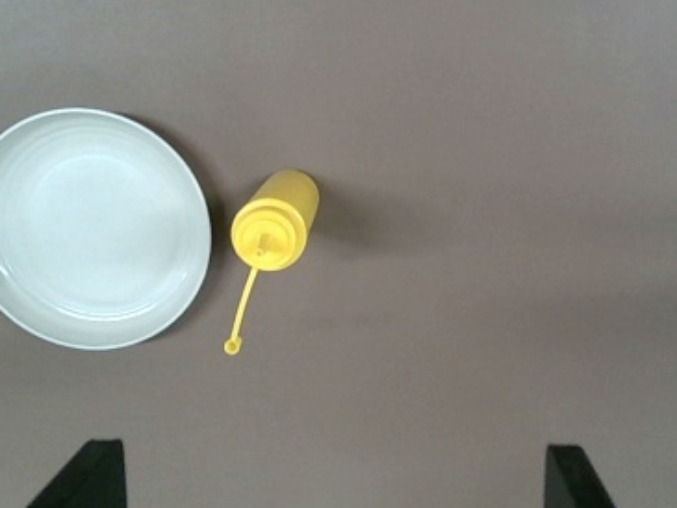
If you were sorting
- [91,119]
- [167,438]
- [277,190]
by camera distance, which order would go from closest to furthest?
[277,190], [91,119], [167,438]

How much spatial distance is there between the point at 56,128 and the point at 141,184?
0.256 feet

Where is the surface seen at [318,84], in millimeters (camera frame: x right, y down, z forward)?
(-16, -137, 572)

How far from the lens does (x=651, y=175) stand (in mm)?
576

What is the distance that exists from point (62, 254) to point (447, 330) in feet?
1.084

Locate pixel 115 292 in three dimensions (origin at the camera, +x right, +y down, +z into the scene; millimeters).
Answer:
(-186, 31, 620)

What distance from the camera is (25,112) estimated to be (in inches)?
23.28

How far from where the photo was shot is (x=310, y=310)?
2.044 feet

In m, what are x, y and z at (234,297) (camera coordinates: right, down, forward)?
(-0.087, 0.036, 0.624)

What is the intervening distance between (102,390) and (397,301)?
270mm

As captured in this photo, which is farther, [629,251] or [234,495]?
[234,495]

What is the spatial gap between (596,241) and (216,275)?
0.322 meters

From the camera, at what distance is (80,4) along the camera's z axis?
56.6cm

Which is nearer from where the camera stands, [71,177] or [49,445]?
[71,177]

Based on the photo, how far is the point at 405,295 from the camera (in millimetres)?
615

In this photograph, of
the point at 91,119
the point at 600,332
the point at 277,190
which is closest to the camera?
the point at 277,190

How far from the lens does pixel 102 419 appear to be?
2.165 ft

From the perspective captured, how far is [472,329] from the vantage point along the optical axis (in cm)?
61.9

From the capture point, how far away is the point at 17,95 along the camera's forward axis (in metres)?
0.588

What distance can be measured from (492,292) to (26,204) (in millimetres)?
393

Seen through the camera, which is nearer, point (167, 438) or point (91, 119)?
point (91, 119)

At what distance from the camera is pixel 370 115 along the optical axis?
57.6 cm

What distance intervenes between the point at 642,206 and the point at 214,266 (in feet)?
1.193
